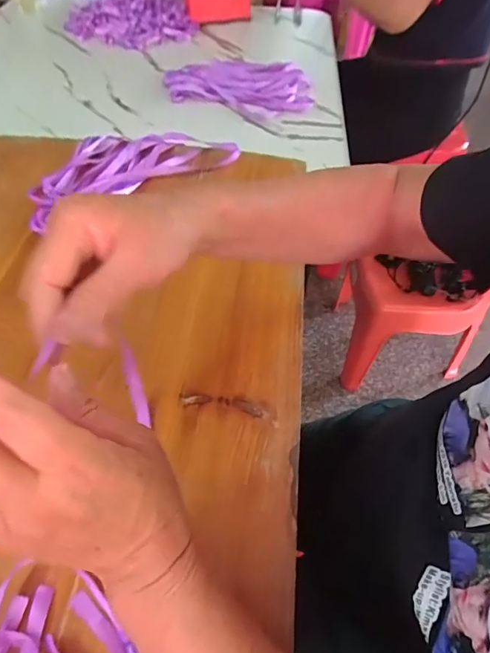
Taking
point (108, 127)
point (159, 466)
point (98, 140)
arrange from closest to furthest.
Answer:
1. point (159, 466)
2. point (98, 140)
3. point (108, 127)

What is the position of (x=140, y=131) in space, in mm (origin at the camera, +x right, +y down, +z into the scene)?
(-178, -329, 745)

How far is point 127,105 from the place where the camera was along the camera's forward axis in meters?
0.78

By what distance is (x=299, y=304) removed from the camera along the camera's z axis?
42.5 cm

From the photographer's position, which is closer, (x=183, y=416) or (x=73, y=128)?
(x=183, y=416)

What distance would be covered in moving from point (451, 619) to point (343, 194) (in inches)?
11.60

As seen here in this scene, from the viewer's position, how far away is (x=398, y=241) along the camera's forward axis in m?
0.35

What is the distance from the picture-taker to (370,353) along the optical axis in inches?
43.13

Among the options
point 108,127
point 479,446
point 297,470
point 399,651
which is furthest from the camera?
point 108,127

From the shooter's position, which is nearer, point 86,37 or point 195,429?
point 195,429

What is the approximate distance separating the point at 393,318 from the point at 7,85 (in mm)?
945

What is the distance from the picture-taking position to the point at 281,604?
0.852 feet

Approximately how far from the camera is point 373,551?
0.41 metres

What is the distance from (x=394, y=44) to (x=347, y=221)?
3.036 ft

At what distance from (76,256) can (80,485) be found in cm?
11.9

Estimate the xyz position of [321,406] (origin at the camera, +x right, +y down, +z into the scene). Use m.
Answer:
(0.217, 0.231, 1.189)

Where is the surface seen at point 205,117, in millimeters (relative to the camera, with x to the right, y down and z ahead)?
(-71, -371, 788)

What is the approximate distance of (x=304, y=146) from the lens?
2.336 feet

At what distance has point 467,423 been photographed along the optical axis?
0.27 meters

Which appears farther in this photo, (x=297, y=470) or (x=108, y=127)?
(x=108, y=127)

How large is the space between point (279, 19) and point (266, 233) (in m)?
1.04

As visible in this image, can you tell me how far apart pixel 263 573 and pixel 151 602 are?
0.10 meters

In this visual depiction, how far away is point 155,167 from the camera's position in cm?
54.5
